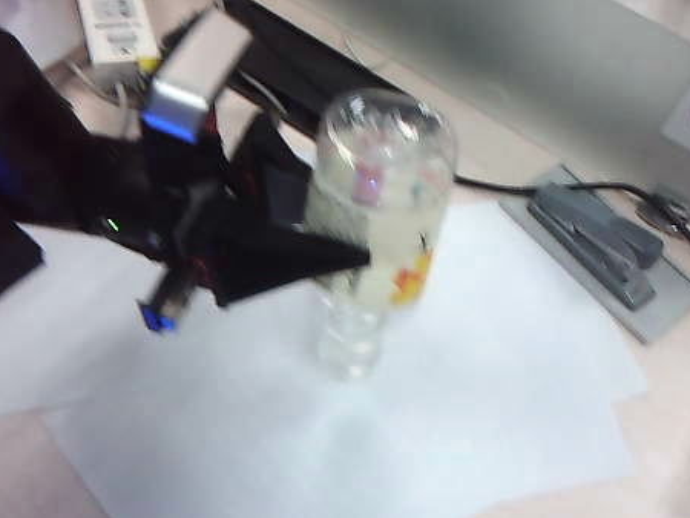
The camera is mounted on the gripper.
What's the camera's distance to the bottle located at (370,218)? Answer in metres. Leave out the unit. 0.342
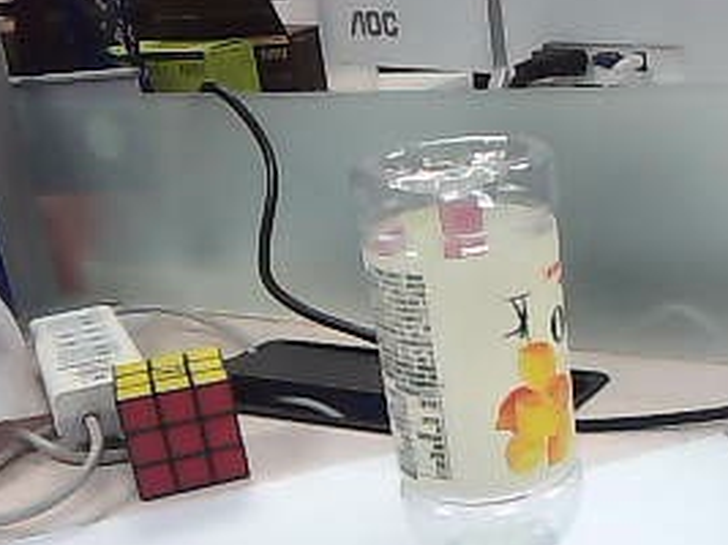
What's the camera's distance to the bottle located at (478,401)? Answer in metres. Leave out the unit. 0.390
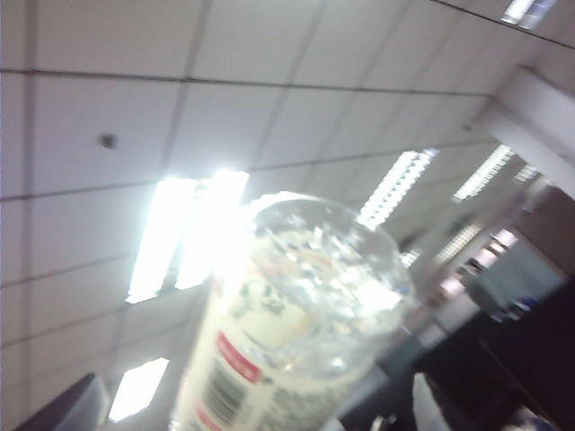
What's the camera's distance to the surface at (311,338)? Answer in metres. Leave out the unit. 0.129
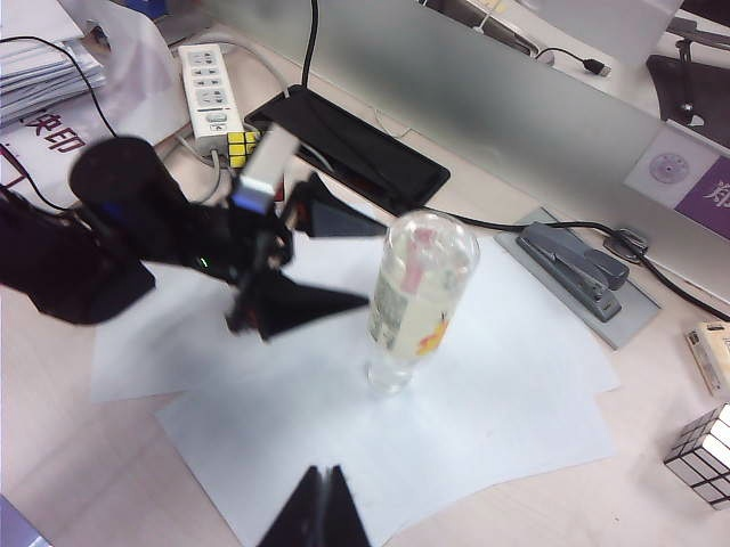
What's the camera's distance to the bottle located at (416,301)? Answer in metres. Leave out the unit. 0.338
